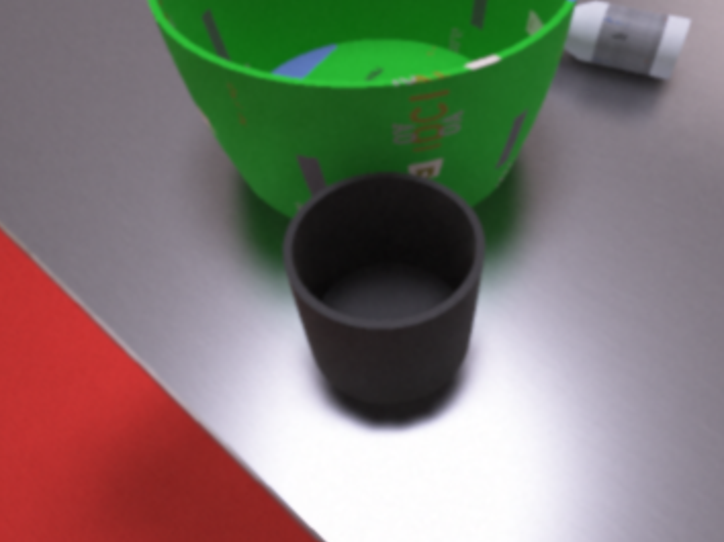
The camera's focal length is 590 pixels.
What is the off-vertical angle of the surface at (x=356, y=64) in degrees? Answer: 90
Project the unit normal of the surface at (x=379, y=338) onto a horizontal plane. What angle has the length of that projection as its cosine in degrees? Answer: 1
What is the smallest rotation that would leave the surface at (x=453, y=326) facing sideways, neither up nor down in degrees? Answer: 1
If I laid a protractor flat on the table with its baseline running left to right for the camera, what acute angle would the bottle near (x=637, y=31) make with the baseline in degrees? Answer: 26
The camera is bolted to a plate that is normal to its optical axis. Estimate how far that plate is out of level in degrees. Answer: 37
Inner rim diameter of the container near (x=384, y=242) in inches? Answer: 3
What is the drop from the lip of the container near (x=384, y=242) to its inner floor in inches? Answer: 3
